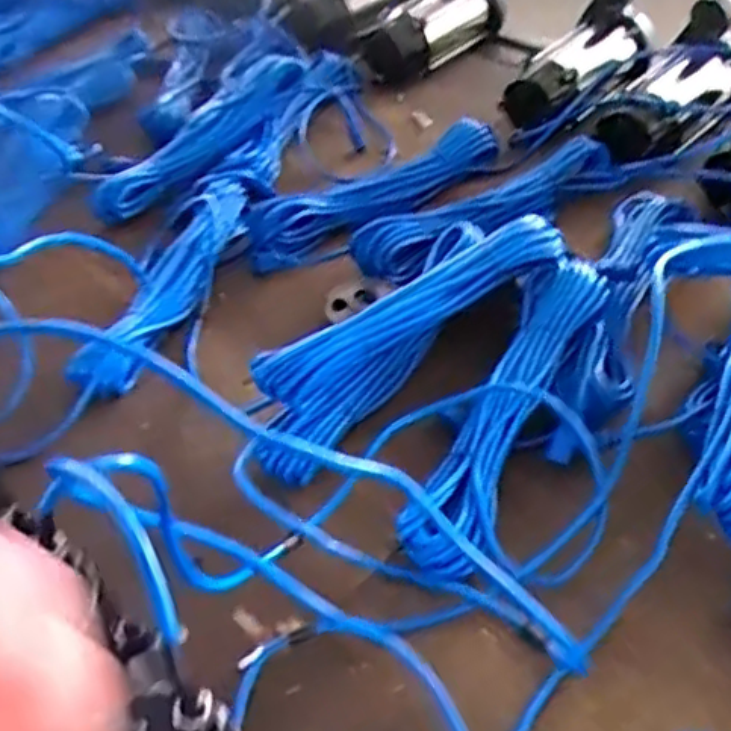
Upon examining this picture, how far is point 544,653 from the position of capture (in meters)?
0.67

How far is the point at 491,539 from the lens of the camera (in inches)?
28.70

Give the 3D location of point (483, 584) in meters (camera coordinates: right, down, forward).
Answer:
(0.097, 0.180, 0.710)

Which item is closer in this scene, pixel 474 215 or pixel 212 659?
pixel 212 659

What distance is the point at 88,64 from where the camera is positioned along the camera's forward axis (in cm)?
129.4

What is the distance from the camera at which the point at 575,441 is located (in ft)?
2.51

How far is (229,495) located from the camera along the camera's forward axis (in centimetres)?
79.9

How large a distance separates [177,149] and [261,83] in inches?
6.60

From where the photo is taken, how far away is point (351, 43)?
1.41 meters

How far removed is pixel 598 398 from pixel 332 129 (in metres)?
0.60

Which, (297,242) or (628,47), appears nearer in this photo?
(297,242)

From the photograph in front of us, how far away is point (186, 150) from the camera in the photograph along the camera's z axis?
113.4cm

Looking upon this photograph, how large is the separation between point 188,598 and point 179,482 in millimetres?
166

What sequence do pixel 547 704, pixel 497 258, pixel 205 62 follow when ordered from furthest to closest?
pixel 205 62 > pixel 497 258 > pixel 547 704

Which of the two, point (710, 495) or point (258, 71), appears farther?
point (258, 71)

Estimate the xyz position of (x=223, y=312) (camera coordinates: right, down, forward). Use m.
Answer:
(-0.167, -0.062, 1.018)

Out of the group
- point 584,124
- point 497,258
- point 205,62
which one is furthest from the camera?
point 205,62

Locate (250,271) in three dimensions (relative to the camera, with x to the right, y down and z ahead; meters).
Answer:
(-0.136, -0.111, 1.024)

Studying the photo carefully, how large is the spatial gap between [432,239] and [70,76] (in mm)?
671

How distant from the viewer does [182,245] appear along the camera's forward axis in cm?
101.9

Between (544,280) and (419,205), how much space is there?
245mm

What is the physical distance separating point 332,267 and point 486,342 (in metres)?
0.23

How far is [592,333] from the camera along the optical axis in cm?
84.4
